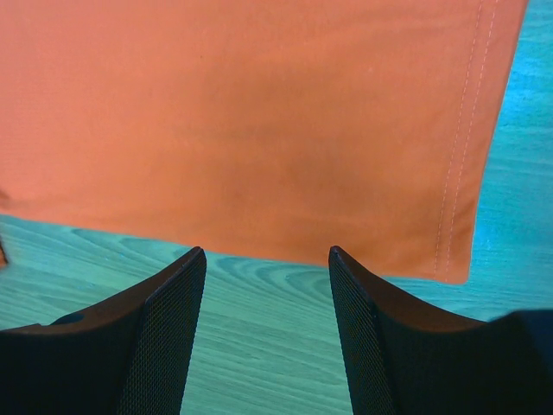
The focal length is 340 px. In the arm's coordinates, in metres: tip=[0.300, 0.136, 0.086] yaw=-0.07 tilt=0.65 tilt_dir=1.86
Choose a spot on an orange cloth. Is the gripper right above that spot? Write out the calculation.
Orange cloth: pixel (282, 130)
Spot straight below the gripper: (298, 211)
Offset right in the picture: about -0.010 m
Offset up in the picture: about 0.050 m
Picture right, in the arm's axes = (cos(yaw), sin(yaw)) = (cos(-0.07), sin(-0.07)) = (0.998, -0.070)
Picture up, in the arm's axes = (-sin(yaw), cos(yaw)) = (0.070, 0.998)
Move = offset right * picture right + offset up * picture up = -0.010 * (0.998, -0.070) + 0.050 * (0.070, 0.998) = (-0.006, 0.051) m
Target = tip + move = (0.300, 0.136) + (-0.006, 0.051) = (0.294, 0.187) m
Length of the move = sqrt((-0.006)^2 + 0.051^2) = 0.051 m
Lined up (within 0.02 m)? 0.051 >= 0.02, so no
